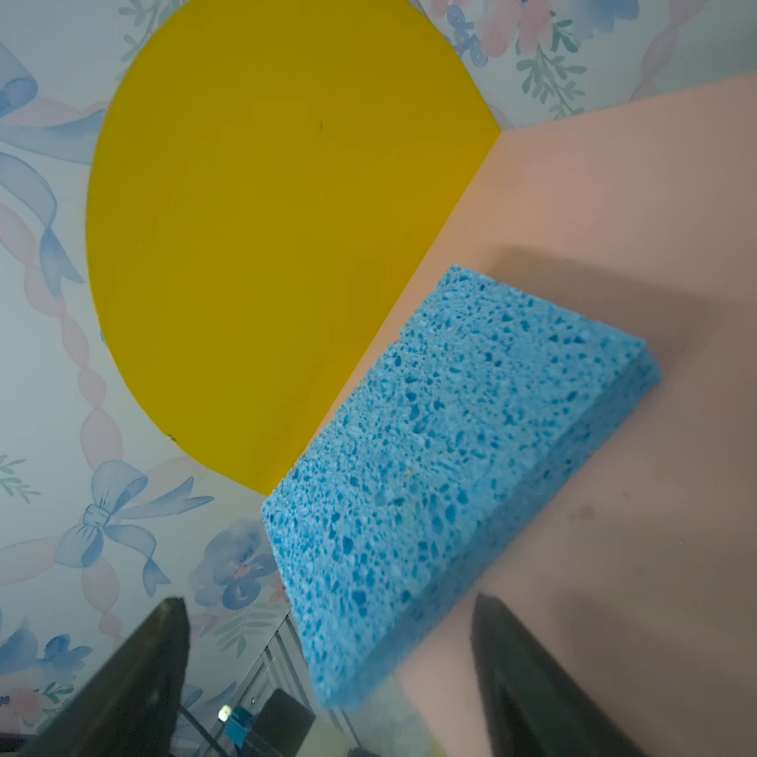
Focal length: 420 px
Along its longest axis, the blue sponge measures 4.7 inches.
Side to side, the width of the blue sponge is about 2.9 inches.
